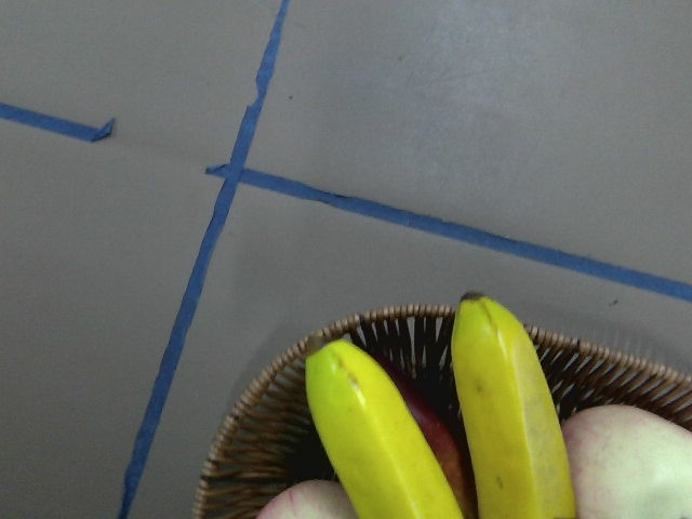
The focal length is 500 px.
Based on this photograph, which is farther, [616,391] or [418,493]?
[616,391]

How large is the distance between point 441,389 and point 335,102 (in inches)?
7.36

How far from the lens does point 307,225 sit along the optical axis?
30.8cm

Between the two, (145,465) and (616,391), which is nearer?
(616,391)

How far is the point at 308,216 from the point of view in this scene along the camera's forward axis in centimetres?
30.8

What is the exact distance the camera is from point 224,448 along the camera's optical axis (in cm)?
25.2

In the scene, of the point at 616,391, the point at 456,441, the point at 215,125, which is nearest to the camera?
the point at 456,441

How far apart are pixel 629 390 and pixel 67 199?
346 mm

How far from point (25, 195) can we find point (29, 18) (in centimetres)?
12.3

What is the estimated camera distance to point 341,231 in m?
0.306

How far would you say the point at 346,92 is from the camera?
319mm

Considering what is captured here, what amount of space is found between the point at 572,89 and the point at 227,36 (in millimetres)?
224

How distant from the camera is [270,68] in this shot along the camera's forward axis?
323mm

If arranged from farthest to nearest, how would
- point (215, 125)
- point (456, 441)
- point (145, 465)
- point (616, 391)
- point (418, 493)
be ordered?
point (215, 125) > point (145, 465) > point (616, 391) > point (456, 441) > point (418, 493)

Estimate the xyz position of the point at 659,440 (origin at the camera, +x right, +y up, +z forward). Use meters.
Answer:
(0.135, -0.079, 0.216)

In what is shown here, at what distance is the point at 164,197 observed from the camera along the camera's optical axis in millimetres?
313

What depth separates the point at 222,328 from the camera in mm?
300

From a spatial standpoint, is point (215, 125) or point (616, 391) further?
point (215, 125)

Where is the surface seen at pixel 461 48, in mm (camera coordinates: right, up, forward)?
(73, 135, 321)

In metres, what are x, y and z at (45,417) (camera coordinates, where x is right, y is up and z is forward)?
(-0.179, -0.095, 0.296)

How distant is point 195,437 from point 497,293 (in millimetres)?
197

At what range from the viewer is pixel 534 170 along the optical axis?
12.12 inches

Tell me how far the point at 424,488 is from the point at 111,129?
28.0 cm
